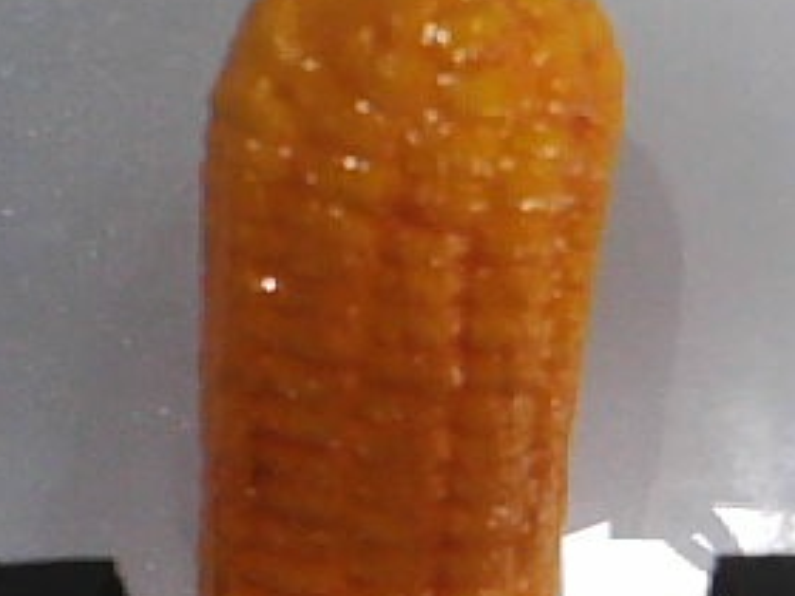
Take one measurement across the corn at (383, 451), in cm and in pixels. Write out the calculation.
Actual span ≈ 3.9 cm
Opposite edges: (203, 428), (569, 475)
Apparent span = √((569 - 203)² + (475 - 428)²) = 369 px
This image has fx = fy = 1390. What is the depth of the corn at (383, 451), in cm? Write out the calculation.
Distance from the camera = focal length · actual span / apparent span = 1390 · 3.9 / 369 = 14.7 cm
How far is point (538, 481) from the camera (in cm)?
14.5
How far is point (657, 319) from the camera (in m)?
0.18
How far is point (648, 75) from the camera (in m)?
0.18
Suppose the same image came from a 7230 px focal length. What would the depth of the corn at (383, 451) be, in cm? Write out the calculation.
Distance from the camera = focal length · actual span / apparent span = 7230 · 3.9 / 369 = 76.4 cm
